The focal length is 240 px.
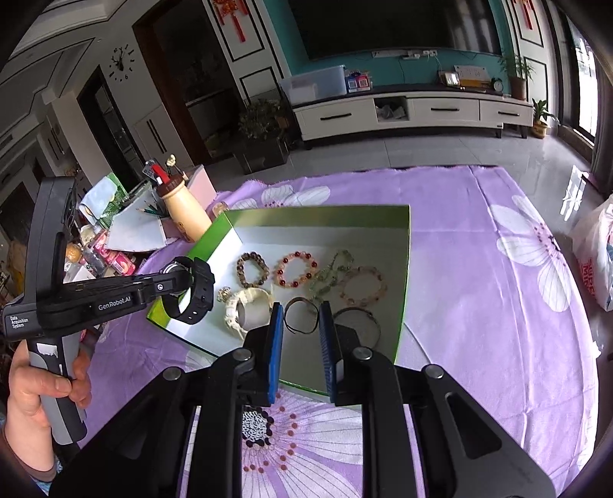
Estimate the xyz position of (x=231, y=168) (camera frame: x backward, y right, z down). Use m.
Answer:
(-2.077, -0.671, -0.764)

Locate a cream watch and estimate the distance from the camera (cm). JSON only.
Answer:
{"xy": [246, 303], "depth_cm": 29.6}

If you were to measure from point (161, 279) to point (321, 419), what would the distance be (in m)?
0.193

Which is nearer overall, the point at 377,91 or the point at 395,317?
the point at 395,317

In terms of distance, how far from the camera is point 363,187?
422 mm

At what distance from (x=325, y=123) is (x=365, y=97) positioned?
1.205ft

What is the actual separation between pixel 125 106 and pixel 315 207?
10.565ft

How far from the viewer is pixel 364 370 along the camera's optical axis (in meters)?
0.068

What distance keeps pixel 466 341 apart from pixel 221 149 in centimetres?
311.4

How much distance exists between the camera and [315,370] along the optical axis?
0.216 metres

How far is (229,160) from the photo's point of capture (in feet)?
7.569

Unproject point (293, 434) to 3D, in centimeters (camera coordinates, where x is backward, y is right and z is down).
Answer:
(-17.3, -0.9, 17.5)

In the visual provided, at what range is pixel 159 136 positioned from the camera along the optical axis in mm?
2201

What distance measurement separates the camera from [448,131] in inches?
55.48

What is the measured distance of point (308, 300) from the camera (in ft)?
0.907

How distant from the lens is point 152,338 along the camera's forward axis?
0.303 metres

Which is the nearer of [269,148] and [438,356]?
[438,356]

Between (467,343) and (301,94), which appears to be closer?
(467,343)
